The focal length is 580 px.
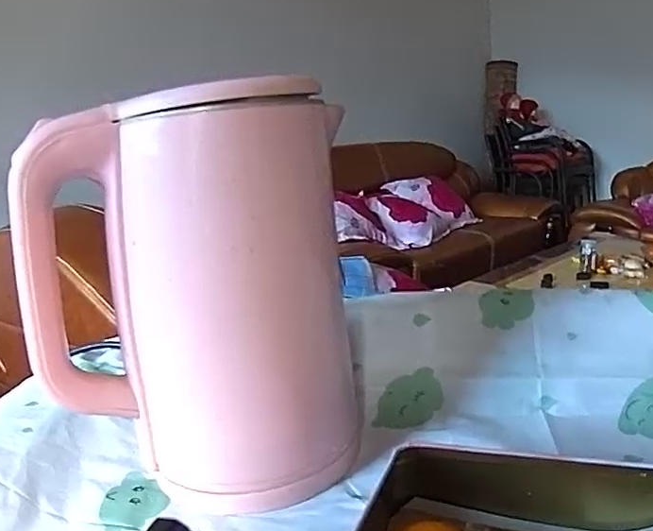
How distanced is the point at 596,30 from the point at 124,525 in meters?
4.68

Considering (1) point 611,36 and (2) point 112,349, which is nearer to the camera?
(2) point 112,349

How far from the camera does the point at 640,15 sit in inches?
144.20

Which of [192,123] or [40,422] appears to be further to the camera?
[40,422]

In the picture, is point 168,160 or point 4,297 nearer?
point 168,160

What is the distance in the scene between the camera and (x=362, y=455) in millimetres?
350

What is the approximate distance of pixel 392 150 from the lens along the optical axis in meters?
3.43

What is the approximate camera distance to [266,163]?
279 millimetres

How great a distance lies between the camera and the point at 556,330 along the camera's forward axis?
419mm

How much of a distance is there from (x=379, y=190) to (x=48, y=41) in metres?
1.84

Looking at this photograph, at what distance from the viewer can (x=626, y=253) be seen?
206.3 cm

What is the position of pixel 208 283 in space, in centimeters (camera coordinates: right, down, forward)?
(-5.9, 0.8, 28.3)

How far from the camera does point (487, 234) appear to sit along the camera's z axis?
9.685 ft

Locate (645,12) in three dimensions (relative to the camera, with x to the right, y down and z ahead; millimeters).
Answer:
(2292, -2044, 3623)

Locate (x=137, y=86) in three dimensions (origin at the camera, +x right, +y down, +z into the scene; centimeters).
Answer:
(-87.2, -82.6, 245.0)

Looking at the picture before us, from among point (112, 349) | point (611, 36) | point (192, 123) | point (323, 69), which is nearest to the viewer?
point (192, 123)

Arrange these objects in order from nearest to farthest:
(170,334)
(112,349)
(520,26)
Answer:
(170,334), (112,349), (520,26)

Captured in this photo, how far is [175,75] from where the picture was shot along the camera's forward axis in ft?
8.49

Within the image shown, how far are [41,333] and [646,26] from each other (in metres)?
4.60

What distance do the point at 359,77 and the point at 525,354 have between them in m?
3.32

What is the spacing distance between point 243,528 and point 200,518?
3.0 cm

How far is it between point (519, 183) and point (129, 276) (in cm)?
408.0

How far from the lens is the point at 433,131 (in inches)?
160.63
